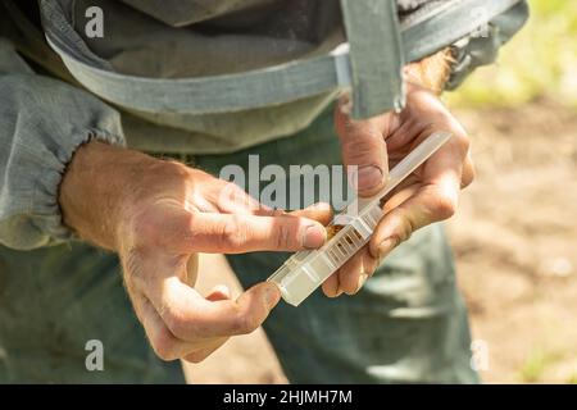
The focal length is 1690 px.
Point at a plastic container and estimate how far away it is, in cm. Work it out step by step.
Position in the image: (350, 232)
Edges: (282, 297), (445, 132)
Size in the image = sqrt((445 - 282)^2 + (297 - 132)^2) = 232 px
True size: about 12.0 cm
Distance from the camera = focal length * true size / size in the image = 1690 * 12.0 / 232 = 87.4 cm
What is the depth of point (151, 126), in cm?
103.1
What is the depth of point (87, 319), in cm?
110.7
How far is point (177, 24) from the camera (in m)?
0.943
